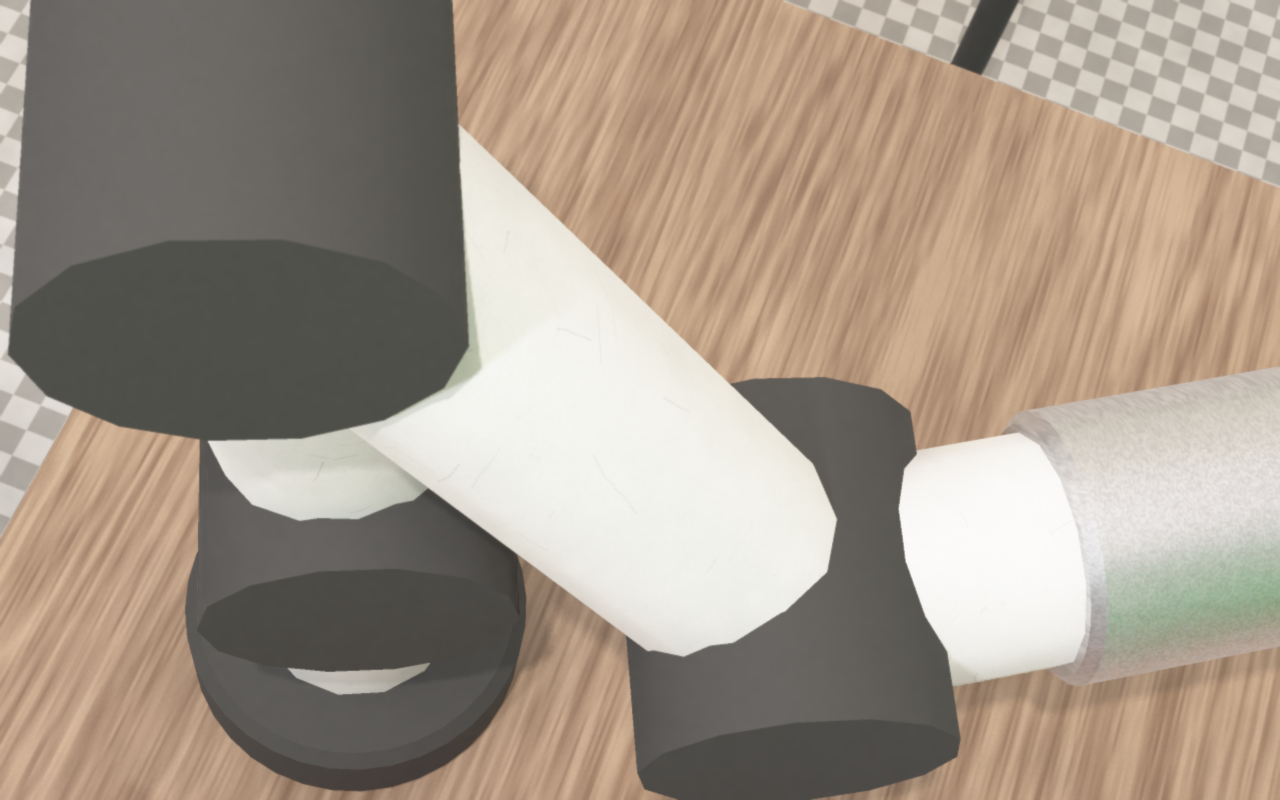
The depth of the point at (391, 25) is thirty-four centimetres.
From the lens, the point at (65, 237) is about thirty-one centimetres away.
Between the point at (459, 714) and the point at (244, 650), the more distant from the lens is the point at (459, 714).
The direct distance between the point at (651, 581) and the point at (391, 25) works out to fourteen centimetres.
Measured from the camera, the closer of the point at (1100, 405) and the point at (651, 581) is the point at (651, 581).
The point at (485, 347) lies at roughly thirty-seven centimetres from the camera.
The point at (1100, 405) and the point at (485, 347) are nineteen centimetres apart.
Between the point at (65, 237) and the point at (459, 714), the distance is thirty centimetres.
